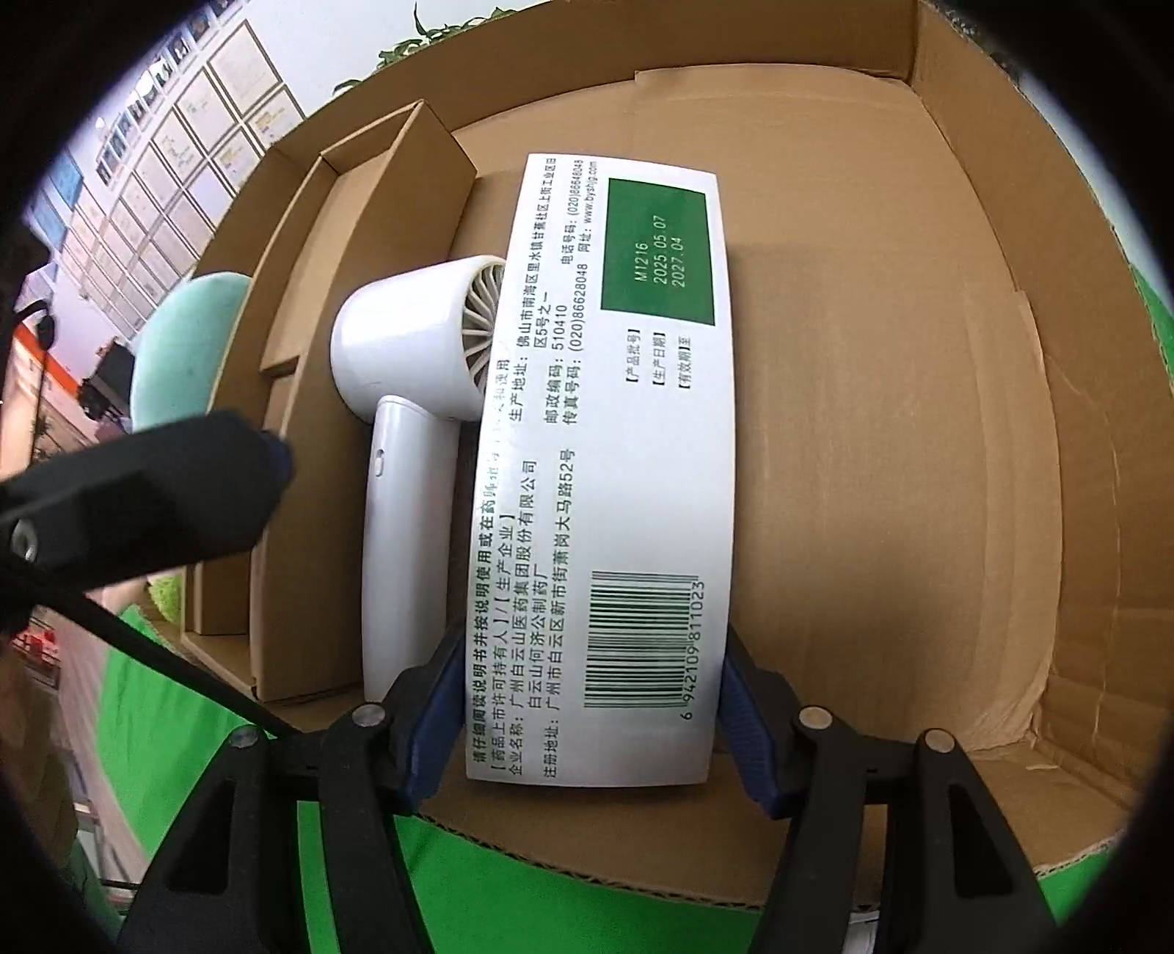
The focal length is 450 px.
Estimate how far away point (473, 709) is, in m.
0.093
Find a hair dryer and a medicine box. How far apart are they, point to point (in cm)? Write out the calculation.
Hair dryer: at (412, 412), depth: about 12.5 cm
Medicine box: at (610, 470), depth: about 10.0 cm
Offset in the image plane: about 6.0 cm
Depth offset = 12.5 - 10.0 = 2.5 cm
Total distance = sqrt(offset in the image plane^2 + depth offset^2) = sqrt(6.0^2 + 2.5^2) = 6.5 cm
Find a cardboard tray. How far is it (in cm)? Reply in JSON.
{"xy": [954, 368], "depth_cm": 10.6}
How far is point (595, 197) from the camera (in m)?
0.108
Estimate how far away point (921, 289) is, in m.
0.112
